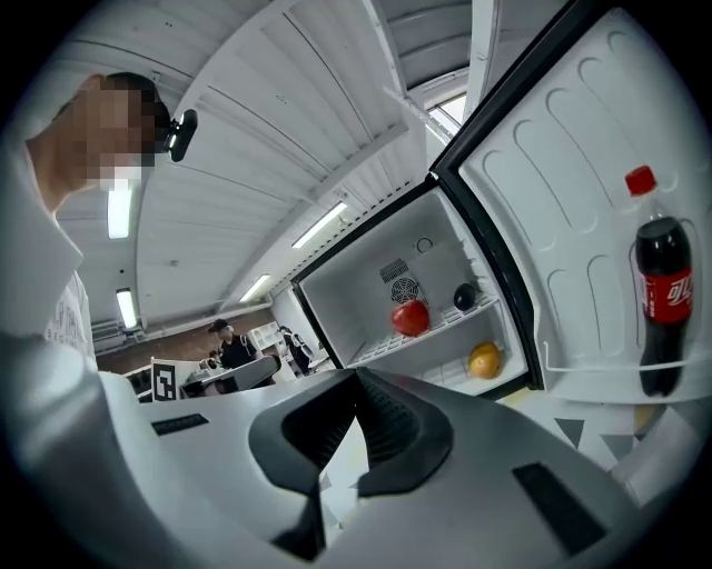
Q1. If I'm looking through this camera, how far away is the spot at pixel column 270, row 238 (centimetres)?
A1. 265.3 cm

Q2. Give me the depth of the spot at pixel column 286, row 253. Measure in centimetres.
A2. 325.9 cm

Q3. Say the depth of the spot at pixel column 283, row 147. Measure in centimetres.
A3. 138.8 cm

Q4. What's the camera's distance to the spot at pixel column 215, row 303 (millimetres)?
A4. 3426 mm

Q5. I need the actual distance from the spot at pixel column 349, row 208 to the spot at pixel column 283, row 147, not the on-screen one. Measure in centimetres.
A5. 196.9 cm

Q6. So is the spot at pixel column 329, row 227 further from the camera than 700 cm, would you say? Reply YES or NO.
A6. NO

